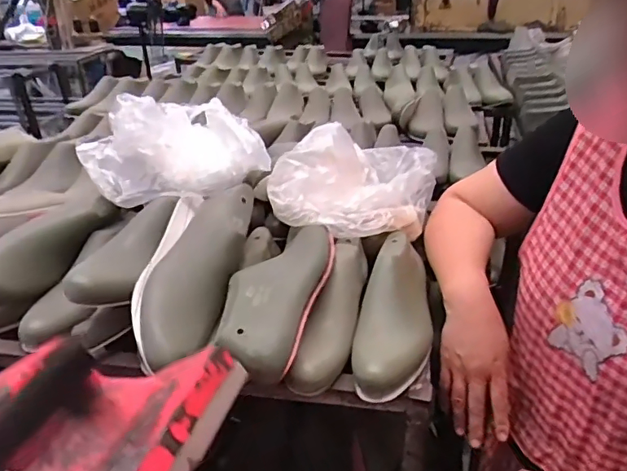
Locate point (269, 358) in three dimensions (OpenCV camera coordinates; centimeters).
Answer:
(-4.8, 13.4, 56.9)

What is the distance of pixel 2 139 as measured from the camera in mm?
1081

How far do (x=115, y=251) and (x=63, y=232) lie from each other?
0.122 meters

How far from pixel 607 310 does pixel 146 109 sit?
62.8cm

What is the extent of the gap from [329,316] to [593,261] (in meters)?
0.315

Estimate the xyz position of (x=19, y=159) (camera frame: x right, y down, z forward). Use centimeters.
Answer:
(-60.3, -15.7, 107.5)

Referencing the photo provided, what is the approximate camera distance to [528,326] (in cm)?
67.4

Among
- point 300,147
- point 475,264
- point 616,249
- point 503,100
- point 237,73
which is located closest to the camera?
point 616,249

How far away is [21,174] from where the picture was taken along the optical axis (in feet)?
3.530

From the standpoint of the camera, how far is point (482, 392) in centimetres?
65.0

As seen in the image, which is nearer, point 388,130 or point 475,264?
point 475,264

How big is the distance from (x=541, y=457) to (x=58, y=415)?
1.914 feet

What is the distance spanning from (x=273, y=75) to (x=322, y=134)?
115.2 centimetres

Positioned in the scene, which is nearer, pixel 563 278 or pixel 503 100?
pixel 563 278

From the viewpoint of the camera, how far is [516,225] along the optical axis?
0.746 meters

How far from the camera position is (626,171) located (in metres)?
0.593

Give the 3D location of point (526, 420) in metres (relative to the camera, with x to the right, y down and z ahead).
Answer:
(0.283, 0.245, 0.694)

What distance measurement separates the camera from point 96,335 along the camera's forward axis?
2.125ft

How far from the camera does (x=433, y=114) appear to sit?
1.437 m

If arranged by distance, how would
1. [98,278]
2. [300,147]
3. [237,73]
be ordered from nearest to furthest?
1. [98,278]
2. [300,147]
3. [237,73]

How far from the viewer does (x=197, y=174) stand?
751 millimetres

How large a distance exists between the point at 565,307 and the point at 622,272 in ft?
0.267
